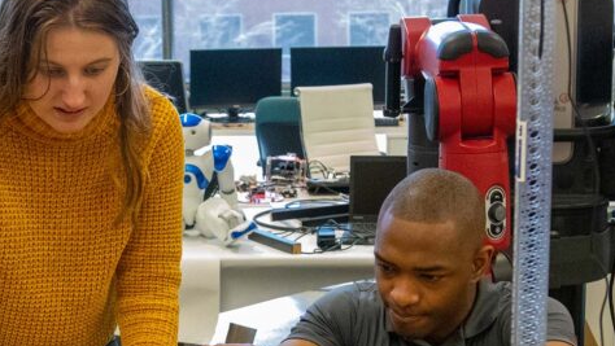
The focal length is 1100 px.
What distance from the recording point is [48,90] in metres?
1.48

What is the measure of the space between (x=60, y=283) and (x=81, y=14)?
42 cm

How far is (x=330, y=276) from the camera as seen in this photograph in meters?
2.94

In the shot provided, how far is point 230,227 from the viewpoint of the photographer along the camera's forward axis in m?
3.00

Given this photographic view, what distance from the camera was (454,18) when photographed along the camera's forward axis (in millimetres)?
1897

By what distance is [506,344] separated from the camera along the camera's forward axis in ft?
5.40

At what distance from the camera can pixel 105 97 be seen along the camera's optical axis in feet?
5.02

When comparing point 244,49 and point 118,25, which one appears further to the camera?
point 244,49

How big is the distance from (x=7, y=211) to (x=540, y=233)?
78 centimetres

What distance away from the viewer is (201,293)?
9.44ft

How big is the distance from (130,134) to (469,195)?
0.50 metres

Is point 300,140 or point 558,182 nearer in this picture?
point 558,182

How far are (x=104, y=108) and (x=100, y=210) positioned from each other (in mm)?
152

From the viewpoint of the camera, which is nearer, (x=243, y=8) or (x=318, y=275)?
(x=318, y=275)

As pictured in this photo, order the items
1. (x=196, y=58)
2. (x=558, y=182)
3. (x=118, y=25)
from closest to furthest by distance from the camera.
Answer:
(x=118, y=25) < (x=558, y=182) < (x=196, y=58)

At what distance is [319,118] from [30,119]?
9.81 ft

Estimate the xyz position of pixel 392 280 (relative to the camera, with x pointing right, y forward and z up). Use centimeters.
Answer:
(12, 157, -15)

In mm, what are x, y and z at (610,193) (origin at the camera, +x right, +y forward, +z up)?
(530, 1998, -38)

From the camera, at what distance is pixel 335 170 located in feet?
13.8

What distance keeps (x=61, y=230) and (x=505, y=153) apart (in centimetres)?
68

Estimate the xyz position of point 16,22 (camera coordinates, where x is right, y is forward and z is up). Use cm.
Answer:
(-39, 147, 20)

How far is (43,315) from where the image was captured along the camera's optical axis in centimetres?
165

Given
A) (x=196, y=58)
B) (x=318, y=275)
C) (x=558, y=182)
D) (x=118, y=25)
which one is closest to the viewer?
(x=118, y=25)
